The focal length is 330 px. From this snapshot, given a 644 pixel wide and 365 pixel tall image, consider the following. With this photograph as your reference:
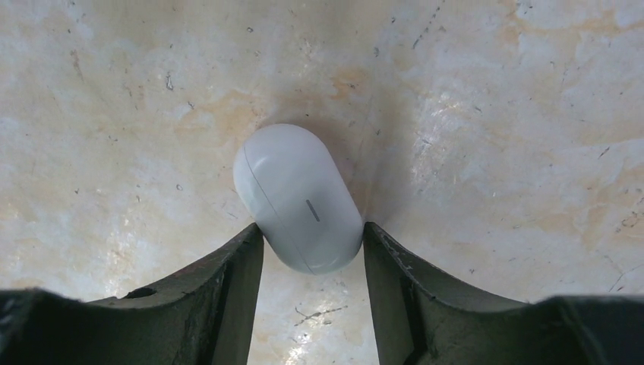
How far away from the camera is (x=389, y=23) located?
11.8 cm

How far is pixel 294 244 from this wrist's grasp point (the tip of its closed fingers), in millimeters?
22

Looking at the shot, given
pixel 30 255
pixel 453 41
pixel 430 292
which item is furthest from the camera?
pixel 30 255

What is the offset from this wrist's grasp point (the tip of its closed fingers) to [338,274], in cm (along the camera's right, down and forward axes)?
(1.2, 2.4, 1.4)

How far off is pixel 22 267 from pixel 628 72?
29.6 cm

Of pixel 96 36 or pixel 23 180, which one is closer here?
pixel 96 36

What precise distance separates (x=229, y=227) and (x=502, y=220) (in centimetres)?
12.5

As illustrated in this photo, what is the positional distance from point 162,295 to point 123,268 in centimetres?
12.7

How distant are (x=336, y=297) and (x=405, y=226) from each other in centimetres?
5.3

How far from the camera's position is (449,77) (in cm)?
12.3

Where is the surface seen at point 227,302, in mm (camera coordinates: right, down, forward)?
(-25, 31, 86)

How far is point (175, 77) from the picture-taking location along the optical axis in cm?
13.2

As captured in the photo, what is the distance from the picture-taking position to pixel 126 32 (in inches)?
4.99

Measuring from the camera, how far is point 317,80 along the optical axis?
0.419 ft

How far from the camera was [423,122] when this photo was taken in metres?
0.13

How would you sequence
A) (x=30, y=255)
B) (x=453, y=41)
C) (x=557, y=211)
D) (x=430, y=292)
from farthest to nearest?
(x=30, y=255) > (x=557, y=211) > (x=453, y=41) > (x=430, y=292)

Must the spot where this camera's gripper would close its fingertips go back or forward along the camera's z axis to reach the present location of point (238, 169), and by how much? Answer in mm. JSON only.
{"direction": "back", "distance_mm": 24}

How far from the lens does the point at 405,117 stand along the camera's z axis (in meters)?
0.13

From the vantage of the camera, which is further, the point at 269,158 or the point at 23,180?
the point at 23,180

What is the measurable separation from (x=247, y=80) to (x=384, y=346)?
0.11 meters

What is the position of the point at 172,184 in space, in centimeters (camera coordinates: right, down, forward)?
(-6.9, 0.0, 15.1)

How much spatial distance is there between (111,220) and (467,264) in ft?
0.57

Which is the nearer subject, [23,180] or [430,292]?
[430,292]

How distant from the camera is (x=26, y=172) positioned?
0.15m

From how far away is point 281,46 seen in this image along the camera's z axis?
12.4 cm

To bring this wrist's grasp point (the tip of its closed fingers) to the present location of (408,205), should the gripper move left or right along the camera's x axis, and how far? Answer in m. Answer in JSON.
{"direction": "right", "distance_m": 0.042}

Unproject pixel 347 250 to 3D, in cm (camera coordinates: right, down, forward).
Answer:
(1.0, 2.7, 13.3)
